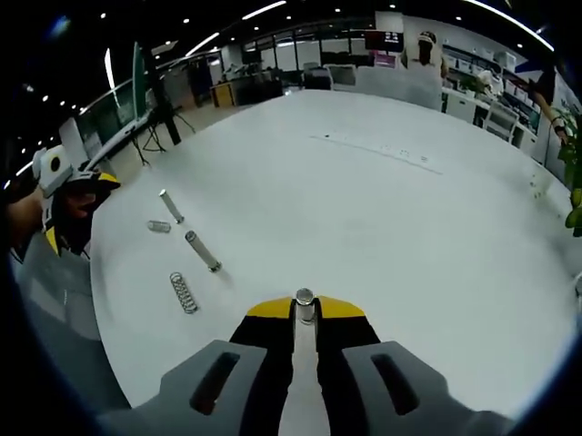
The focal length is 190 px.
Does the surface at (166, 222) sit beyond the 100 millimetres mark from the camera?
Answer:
Yep.
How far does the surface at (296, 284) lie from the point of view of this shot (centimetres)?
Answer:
17.8
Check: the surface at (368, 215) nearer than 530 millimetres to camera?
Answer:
Yep.
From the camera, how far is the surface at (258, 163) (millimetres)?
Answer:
356
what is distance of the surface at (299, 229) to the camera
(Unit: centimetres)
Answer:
22.9
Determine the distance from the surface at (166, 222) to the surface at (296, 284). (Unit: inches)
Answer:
9.0
